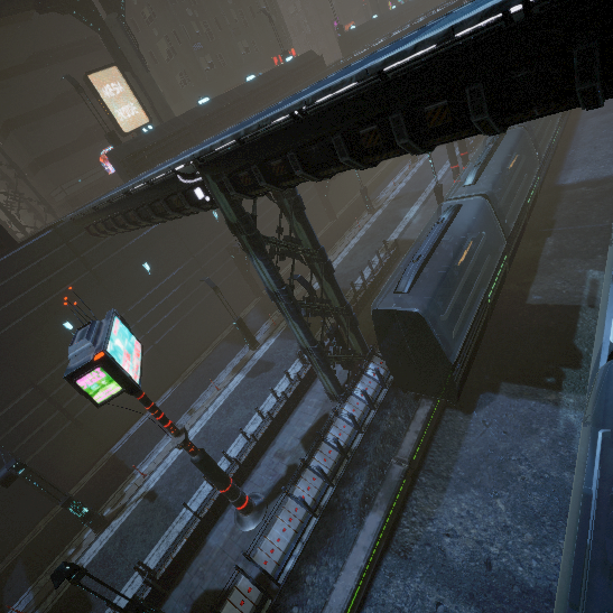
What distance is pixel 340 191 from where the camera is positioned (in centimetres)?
3715

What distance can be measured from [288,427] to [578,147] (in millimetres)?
30623

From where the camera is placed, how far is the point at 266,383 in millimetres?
20076

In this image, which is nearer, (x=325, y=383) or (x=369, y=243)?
(x=325, y=383)

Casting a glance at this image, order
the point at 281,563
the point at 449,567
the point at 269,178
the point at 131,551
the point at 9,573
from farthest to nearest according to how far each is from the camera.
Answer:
1. the point at 9,573
2. the point at 131,551
3. the point at 281,563
4. the point at 449,567
5. the point at 269,178

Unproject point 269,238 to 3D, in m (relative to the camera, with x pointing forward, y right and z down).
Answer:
(12.56, -1.33, -2.43)

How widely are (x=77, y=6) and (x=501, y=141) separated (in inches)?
1080

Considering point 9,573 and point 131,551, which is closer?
point 131,551

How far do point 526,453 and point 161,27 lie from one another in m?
44.5

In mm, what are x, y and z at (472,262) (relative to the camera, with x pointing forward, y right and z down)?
(15139, 6790, -1825)

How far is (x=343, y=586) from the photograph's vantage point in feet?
37.5

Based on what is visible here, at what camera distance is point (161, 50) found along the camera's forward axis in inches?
1412

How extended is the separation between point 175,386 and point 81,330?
1489 cm

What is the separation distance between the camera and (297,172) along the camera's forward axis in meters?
8.53

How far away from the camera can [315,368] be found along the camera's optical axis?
15.9 m

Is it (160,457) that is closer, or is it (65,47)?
(160,457)

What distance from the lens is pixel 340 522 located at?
1326 cm

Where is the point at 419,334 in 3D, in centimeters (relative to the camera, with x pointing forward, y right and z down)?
(1290, 395, 97)

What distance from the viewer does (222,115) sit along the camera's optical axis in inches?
1054

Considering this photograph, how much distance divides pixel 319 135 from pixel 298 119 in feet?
2.72

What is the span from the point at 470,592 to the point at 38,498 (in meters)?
20.8

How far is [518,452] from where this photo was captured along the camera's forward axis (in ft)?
43.3

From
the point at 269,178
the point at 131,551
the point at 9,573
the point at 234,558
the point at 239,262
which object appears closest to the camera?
the point at 269,178
